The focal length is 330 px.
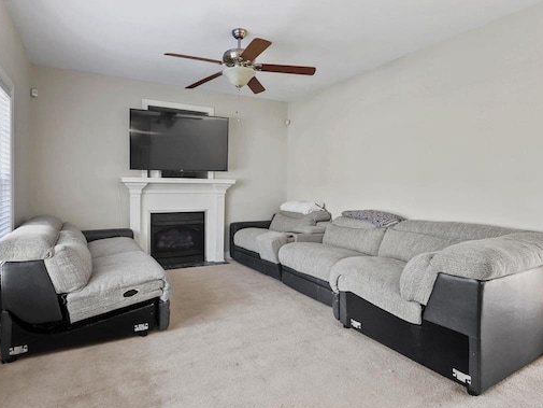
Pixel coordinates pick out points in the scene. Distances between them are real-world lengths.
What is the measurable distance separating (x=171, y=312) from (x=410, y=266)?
1977 millimetres

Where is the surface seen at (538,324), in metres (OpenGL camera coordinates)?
(1.67, -0.76, -2.23)

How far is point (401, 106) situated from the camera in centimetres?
371

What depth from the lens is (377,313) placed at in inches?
94.1

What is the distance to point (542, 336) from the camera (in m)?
2.29

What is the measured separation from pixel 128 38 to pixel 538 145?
3.57m

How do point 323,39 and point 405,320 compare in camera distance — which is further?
point 323,39

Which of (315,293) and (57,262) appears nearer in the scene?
(57,262)

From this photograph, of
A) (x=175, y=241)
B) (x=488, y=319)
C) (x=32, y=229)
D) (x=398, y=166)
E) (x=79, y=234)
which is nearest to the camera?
(x=488, y=319)

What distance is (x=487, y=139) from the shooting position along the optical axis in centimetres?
300

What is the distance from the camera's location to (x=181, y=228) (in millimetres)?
4738

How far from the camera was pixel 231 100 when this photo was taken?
5040 mm

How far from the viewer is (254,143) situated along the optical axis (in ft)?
17.3

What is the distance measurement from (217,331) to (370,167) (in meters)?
2.65

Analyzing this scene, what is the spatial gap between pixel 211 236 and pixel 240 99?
2.14 metres

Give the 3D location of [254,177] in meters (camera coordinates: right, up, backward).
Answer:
(-0.29, 0.42, -5.29)

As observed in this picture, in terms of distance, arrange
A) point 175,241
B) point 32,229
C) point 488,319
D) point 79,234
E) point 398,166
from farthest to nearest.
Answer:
point 175,241 → point 398,166 → point 79,234 → point 32,229 → point 488,319

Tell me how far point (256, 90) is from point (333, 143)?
152 centimetres

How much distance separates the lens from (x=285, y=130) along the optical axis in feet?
18.2

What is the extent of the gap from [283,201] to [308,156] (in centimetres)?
91

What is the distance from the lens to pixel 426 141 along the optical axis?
3471 millimetres

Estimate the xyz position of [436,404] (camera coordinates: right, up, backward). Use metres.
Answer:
(0.85, -1.04, -1.78)
